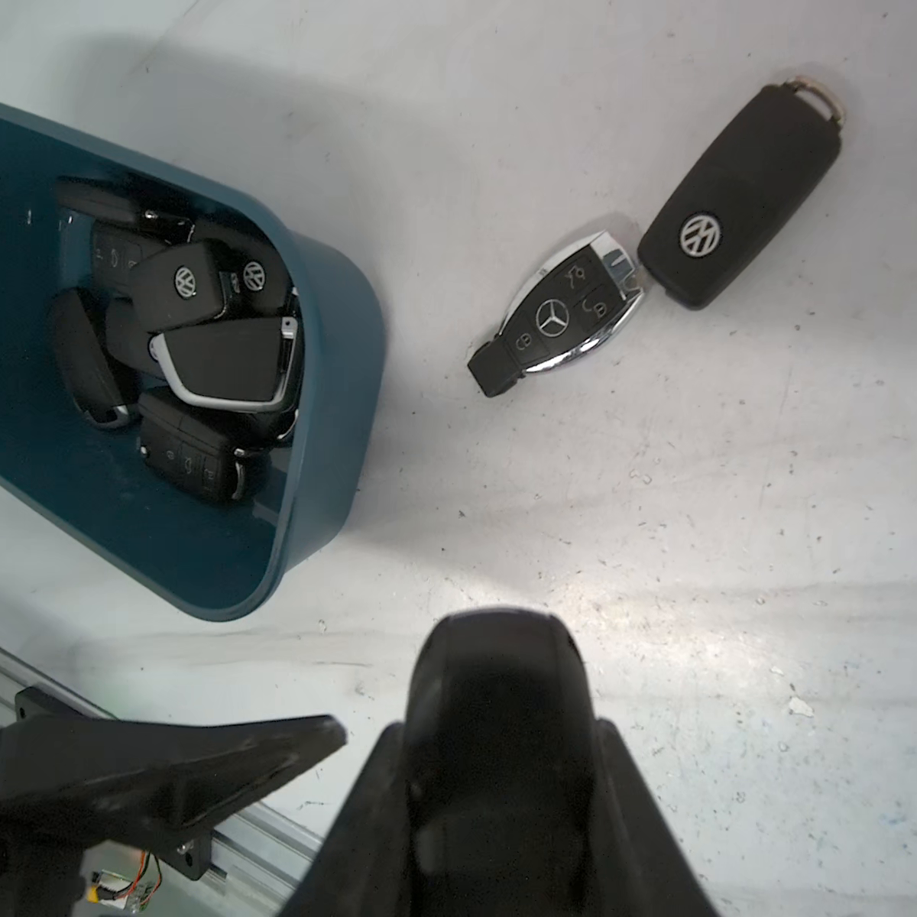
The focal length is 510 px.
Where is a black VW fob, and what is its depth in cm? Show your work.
Pixel: (740, 213)
Endpoints: (702, 154), (784, 224)
Apparent span = √((784 − 702)² + (224 − 154)²) = 108 px
Real span ≈ 3.4 cm
Distance from the camera = focal length × real span ÷ apparent span = 510 × 3.4 ÷ 108 = 16.1 cm
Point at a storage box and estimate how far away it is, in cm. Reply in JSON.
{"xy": [334, 412], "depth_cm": 20.0}
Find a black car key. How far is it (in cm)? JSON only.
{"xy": [551, 320], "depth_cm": 19.7}
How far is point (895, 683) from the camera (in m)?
0.188
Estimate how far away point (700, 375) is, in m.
0.195
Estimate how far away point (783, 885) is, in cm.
21.6
